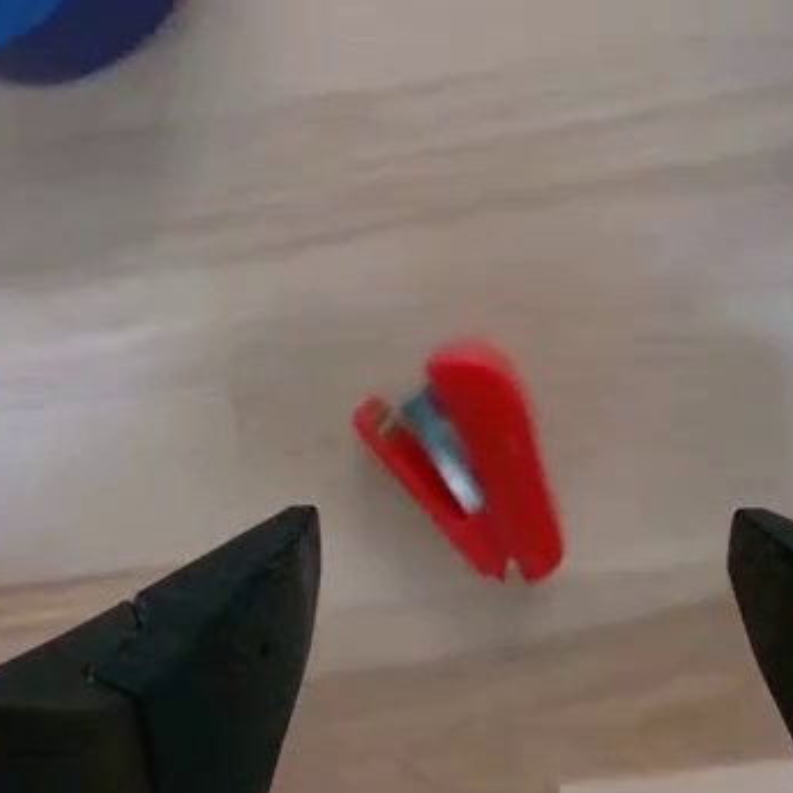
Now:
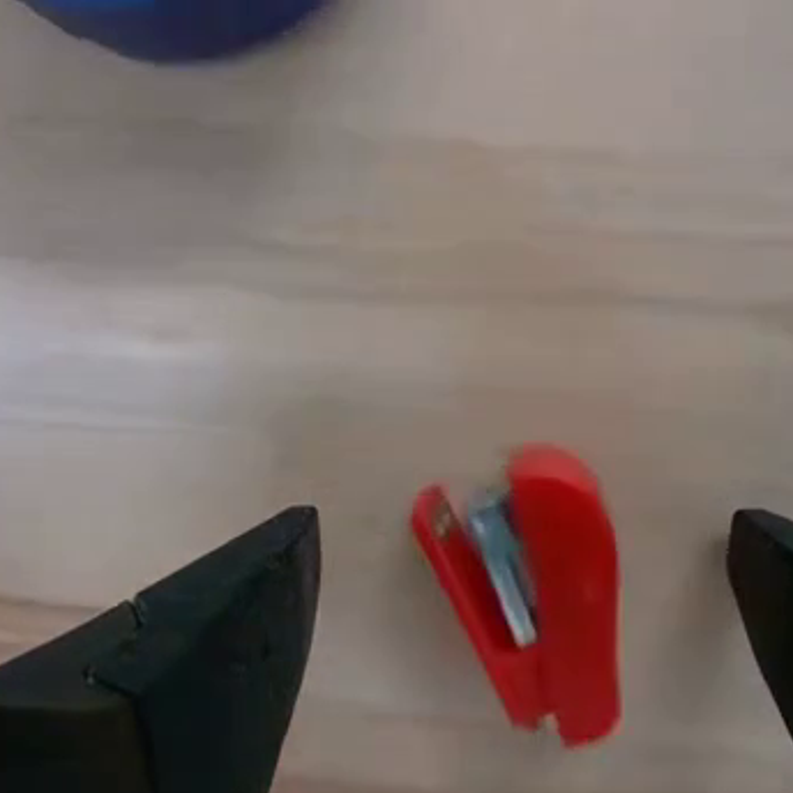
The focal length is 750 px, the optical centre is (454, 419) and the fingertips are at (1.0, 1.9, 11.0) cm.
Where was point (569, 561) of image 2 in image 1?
[491, 425]
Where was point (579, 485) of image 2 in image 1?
[489, 363]
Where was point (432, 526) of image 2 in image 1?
[376, 431]
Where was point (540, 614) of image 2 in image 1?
[479, 475]
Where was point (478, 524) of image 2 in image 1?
[412, 417]
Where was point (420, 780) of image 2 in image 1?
[419, 650]
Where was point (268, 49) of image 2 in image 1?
[134, 53]
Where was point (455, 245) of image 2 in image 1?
[339, 188]
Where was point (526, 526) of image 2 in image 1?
[450, 406]
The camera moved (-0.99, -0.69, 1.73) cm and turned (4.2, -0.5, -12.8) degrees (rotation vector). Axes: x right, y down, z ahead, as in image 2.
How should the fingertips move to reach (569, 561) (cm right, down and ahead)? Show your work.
Same point in image 1: (491, 425)
Lens distortion: small
Without the rotation = (491, 425) rotated by (-4.2, 0.5, 12.8) degrees = (489, 488)
Shift in x = 489 - 569 = -80 px
Pixels from centre = 489 - 454 = 35 px
Depth = (focal length * move right - pixels from centre * move ahead) / shift = (750 * (-0.99) - 35 * 1.73) / (-80) = (-742.5 - 60.55) / (-80) = -803.05 / (-80) = 10.0 cm
Right of the camera = (x - centre x) * depth / focal length = (569 - 454) * 10.0 / 750 = 1.5 cm
Down from the camera = (y - centre y) * depth / focal length = (561 - 419) * 10.0 / 750 = 1.9 cm
Offset = (right, down, depth) - fingertips = (1.5, 1.9, 10.0) - (1.0, 1.9, 11.0) = (0.5, 0.0, -1.0) cm
Between the fingers? yes
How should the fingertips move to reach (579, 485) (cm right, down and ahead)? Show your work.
Same point in image 1: (489, 363)
Lens distortion: small
Without the rotation = (489, 363) rotated by (-4.2, 0.5, 12.8) degrees = (501, 427)
Shift in x = 501 - 579 = -78 px
Pixels from centre = 501 - 454 = 47 px
Depth = (focal length * move right - pixels from centre * move ahead) / shift = (750 * (-0.99) - 47 * 1.73) / (-78) = (-742.5 - 81.31) / (-78) = -823.81 / (-78) = 10.6 cm
Right of the camera = (x - centre x) * depth / focal length = (579 - 454) * 10.6 / 750 = 1.8 cm
Down from the camera = (y - centre y) * depth / focal length = (485 - 419) * 10.6 / 750 = 0.9 cm
Offset = (right, down, depth) - fingertips = (1.8, 0.9, 10.6) - (1.0, 1.9, 11.0) = (0.8, -1.0, -0.4) cm
Between the fingers? maybe
